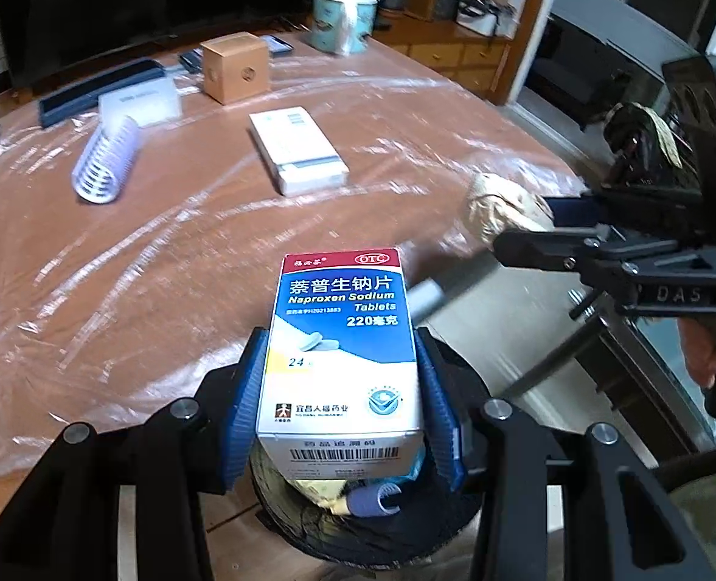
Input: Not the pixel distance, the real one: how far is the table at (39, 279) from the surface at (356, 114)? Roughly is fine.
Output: About 32 cm.
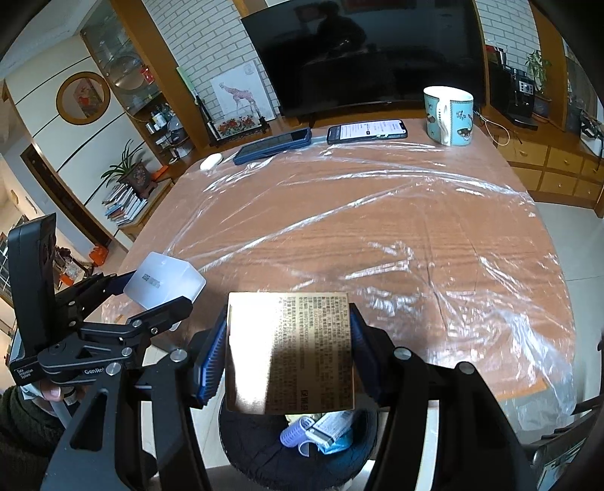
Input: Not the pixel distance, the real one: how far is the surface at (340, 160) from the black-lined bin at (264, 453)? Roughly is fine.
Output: About 50 cm.
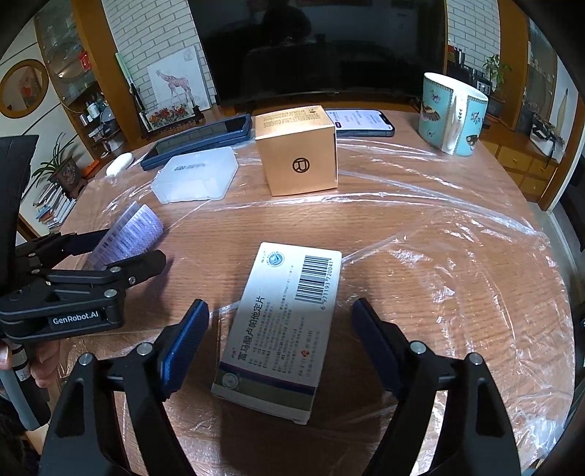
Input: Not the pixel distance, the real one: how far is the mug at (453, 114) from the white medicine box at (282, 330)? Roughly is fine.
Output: About 26 cm.
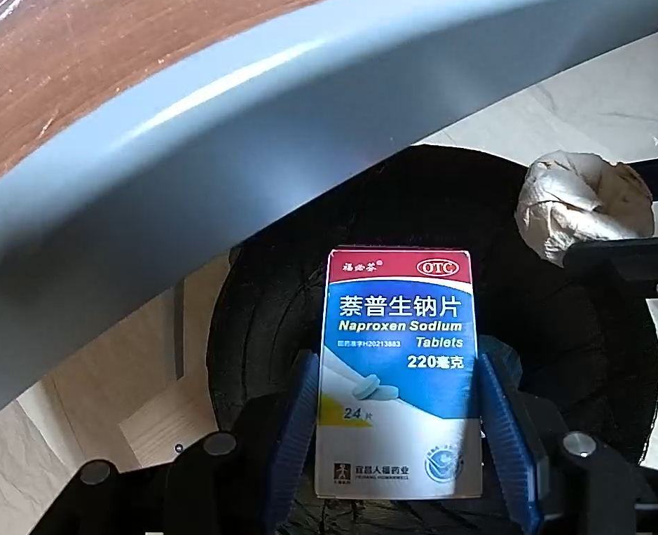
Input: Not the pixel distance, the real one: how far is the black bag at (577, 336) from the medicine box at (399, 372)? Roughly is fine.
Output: About 19 cm.
